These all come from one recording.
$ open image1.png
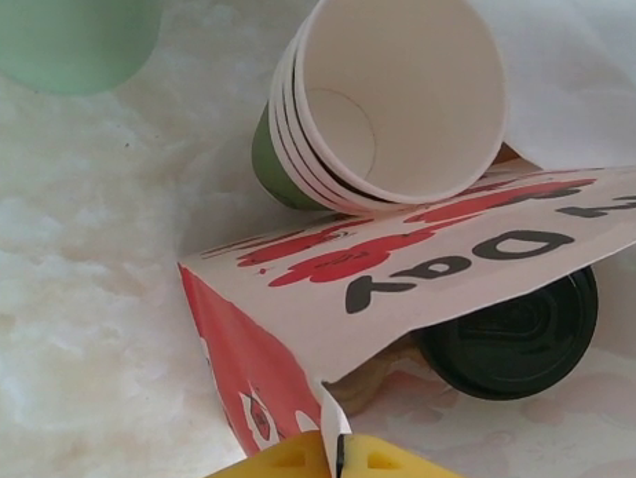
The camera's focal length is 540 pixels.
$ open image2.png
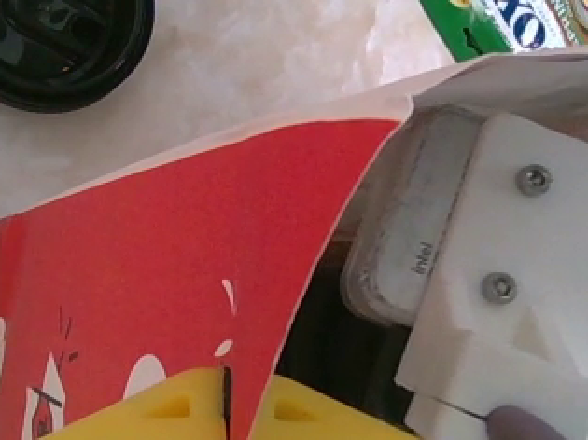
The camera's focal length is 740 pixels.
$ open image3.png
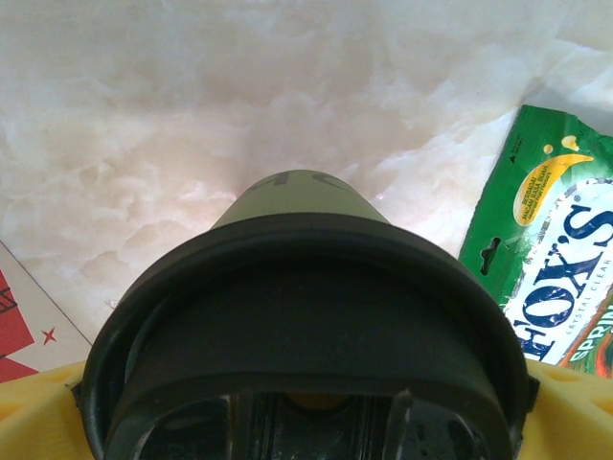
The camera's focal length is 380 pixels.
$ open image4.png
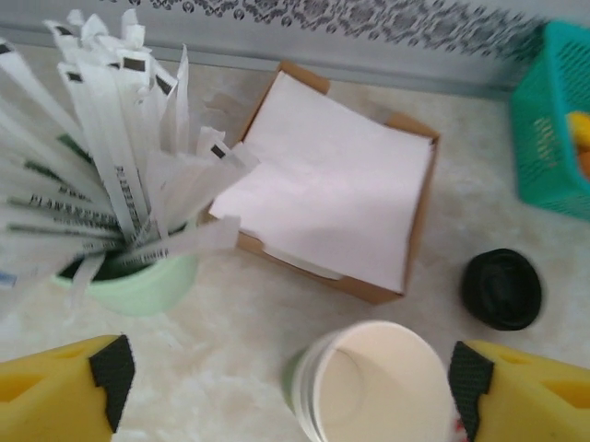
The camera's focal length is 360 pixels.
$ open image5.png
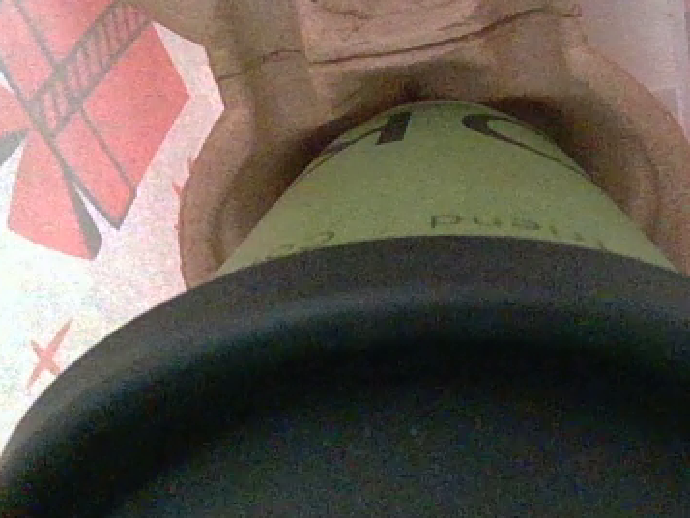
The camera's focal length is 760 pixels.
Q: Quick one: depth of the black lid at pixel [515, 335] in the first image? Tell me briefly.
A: 248 millimetres or so.
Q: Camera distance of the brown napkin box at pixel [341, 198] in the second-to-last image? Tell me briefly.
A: Depth: 383 millimetres.
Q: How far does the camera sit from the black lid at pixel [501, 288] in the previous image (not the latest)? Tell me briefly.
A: 412 millimetres.
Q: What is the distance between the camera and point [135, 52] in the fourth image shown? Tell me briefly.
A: 167 millimetres, roughly.
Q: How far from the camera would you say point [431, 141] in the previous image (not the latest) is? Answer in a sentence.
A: Point [431, 141] in the previous image (not the latest) sits about 432 millimetres away.
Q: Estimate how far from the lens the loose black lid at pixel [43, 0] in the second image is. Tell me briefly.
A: About 301 millimetres.
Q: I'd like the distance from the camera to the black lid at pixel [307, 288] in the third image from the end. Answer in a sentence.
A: I'd estimate 64 millimetres.
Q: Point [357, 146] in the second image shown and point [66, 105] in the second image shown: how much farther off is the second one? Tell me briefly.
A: by 224 millimetres
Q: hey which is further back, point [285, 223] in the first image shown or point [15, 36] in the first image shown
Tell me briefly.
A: Point [285, 223] in the first image shown, I'd say.
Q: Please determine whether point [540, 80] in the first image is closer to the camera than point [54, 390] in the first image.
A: no
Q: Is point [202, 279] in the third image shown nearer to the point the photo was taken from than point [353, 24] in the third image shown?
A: yes
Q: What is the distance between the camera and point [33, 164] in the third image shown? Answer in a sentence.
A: It's roughly 162 millimetres from the lens.
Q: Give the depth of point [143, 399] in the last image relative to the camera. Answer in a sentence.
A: The depth is 65 millimetres.
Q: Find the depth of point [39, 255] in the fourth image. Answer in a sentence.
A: That's 179 millimetres.
